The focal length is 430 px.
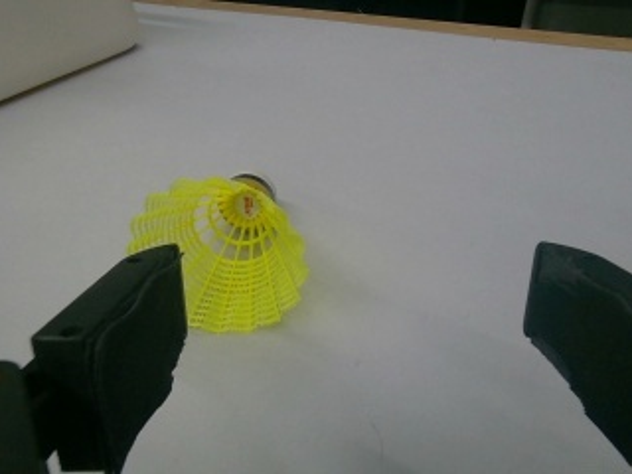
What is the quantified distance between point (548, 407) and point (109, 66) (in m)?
0.437

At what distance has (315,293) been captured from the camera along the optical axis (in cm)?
18.1

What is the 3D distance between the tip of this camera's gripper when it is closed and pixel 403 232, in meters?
0.098

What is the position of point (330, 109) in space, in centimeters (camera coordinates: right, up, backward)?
(1.1, 9.0, -30.4)

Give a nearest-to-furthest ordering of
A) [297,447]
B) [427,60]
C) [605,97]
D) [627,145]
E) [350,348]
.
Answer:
[297,447] → [350,348] → [627,145] → [605,97] → [427,60]

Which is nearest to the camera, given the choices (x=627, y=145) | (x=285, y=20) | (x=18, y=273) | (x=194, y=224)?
(x=194, y=224)

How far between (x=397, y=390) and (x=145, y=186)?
183 mm

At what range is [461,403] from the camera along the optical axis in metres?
0.141

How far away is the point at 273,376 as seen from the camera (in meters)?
0.153

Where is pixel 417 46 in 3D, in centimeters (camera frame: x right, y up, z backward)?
(9.2, 17.2, -38.6)

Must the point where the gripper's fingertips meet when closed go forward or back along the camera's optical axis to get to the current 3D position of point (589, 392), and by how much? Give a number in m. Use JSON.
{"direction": "back", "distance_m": 0.035}

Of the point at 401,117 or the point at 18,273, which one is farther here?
the point at 401,117

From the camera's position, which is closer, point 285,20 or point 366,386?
point 366,386

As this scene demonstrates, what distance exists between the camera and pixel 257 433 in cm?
13.9

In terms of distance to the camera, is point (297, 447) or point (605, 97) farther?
point (605, 97)

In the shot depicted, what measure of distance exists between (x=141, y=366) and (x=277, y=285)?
0.100 metres

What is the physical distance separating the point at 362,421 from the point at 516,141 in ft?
0.642

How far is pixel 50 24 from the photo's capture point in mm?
358

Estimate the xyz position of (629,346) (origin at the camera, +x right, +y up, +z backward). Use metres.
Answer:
(0.050, -0.018, -0.068)

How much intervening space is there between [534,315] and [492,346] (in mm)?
70

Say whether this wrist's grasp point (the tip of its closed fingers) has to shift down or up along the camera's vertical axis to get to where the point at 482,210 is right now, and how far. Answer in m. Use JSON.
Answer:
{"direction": "up", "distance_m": 0.020}

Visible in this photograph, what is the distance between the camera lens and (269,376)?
15.4cm

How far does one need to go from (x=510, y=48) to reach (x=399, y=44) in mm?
95

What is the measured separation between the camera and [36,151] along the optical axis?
0.291 m

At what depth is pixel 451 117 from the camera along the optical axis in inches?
11.13

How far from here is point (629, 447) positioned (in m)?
0.069

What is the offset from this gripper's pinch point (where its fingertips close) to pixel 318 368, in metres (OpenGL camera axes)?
(-0.009, -0.041, -0.042)
